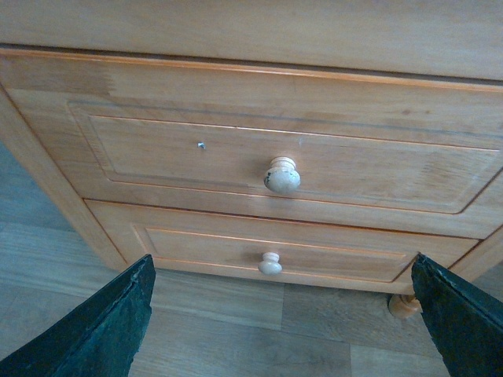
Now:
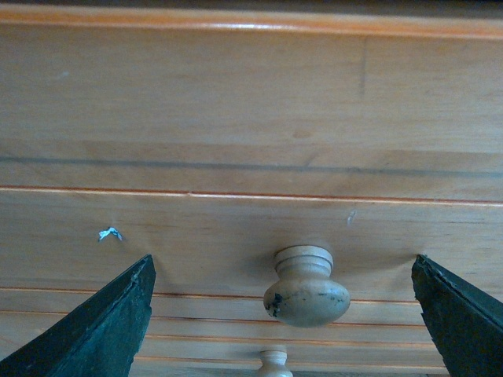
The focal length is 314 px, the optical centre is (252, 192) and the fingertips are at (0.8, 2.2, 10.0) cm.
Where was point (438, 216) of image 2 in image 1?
[335, 142]
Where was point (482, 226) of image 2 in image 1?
[355, 149]
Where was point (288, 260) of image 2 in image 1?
[275, 162]
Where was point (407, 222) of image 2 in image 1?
[324, 145]
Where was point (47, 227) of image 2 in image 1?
[173, 142]
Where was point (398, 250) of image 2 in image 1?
[324, 161]
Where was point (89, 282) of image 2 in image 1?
[178, 179]
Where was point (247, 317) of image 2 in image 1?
[257, 213]
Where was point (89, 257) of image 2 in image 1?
[185, 160]
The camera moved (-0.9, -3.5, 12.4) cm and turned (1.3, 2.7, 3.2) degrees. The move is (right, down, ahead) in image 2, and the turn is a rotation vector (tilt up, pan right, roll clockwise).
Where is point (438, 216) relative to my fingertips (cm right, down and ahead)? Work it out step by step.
Same point in image 1: (335, 142)
Lens distortion: small
Corrected for the turn = (335, 142) rotated by (-1.3, -2.7, -3.2) degrees = (316, 146)
Disparity in x = 316 - 438 = -122 px
Pixels from centre = 316 - 252 = 64 px
Depth = (focal length * move right - pixels from centre * move ahead) / disparity = (314 * (-0.9) - 64 * 12.4) / (-122) = (-282.6 - 793.6) / (-122) = -1076.2 / (-122) = 8.8 cm
Right of the camera = (x - centre x) * depth / focal length = (438 - 252) * 8.8 / 314 = 5.2 cm
Down from the camera = (y - centre y) * depth / focal length = (216 - 192) * 8.8 / 314 = 0.7 cm
Offset = (right, down, depth) - fingertips = (5.2, 0.7, 8.8) - (0.8, 2.2, 10.0) = (4.4, -1.5, -1.2) cm
Is that point where the fingertips would close? no
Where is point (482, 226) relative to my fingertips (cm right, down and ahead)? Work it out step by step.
Same point in image 1: (355, 149)
Lens distortion: small
Corrected for the turn = (355, 149) rotated by (-1.3, -2.7, -3.2) degrees = (336, 152)
Disparity in x = 336 - 482 = -146 px
Pixels from centre = 336 - 252 = 84 px
Depth = (focal length * move right - pixels from centre * move ahead) / disparity = (314 * (-0.9) - 84 * 12.4) / (-146) = (-282.6 - 1041.6) / (-146) = -1324.2 / (-146) = 9.1 cm
Right of the camera = (x - centre x) * depth / focal length = (482 - 252) * 9.1 / 314 = 6.7 cm
Down from the camera = (y - centre y) * depth / focal length = (226 - 192) * 9.1 / 314 = 1.0 cm
Offset = (right, down, depth) - fingertips = (6.7, 1.0, 9.1) - (0.8, 2.2, 10.0) = (5.9, -1.2, -0.9) cm
Is that point where the fingertips would close? no
